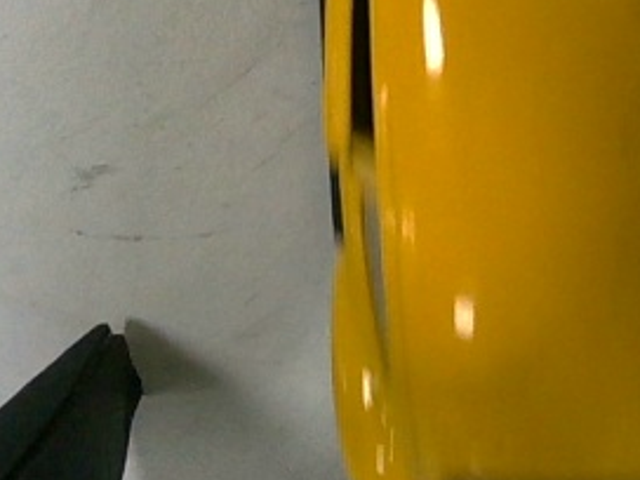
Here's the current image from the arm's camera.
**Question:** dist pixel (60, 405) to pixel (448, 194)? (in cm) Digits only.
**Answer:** 4.2

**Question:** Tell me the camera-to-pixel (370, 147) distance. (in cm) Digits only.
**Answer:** 7.3

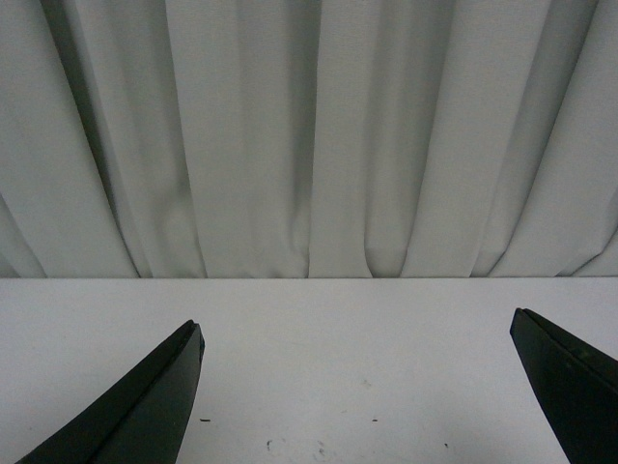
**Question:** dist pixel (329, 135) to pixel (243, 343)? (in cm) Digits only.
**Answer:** 25.1

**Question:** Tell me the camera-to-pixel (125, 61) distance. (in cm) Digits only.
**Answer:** 38.5

